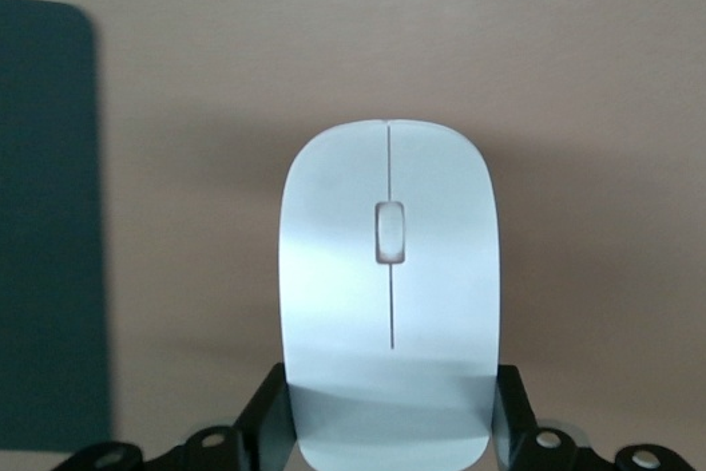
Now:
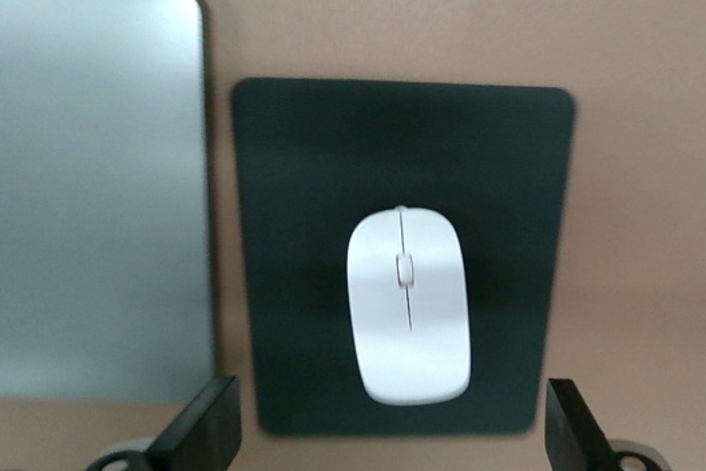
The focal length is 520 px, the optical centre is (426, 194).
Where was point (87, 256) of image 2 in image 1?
out of view
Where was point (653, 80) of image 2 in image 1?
[191, 9]
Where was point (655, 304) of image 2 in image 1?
[243, 297]
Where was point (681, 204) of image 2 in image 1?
[253, 169]
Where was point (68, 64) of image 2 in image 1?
out of view
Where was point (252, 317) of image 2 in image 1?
out of view
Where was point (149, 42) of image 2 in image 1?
out of view
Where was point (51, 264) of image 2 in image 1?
out of view
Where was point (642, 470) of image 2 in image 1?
on the gripper
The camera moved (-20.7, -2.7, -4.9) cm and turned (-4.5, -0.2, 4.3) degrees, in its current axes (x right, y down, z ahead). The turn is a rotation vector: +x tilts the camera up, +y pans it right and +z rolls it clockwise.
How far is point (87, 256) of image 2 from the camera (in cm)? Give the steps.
Match in image 1: out of view, so can't triangulate
Depth by eye ≈ 24.7 cm
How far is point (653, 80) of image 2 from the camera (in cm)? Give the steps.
Match in image 1: (191, 9)
Lens distortion: small
Without the rotation = (191, 9) rotated by (4.5, 0.2, -4.3) degrees = (171, -19)
Parallax in x = 171 − 653 = -482 px
Pixels from centre = 171 − 426 = -255 px
Depth = (focal length × move right − pixels from centre × move ahead) / parallax = (520 × (-20.7) − (-255) × (-4.9)) / (-482) = (-10764 − 1249.5) / (-482) = -12013.5 / (-482) = 24.9 cm
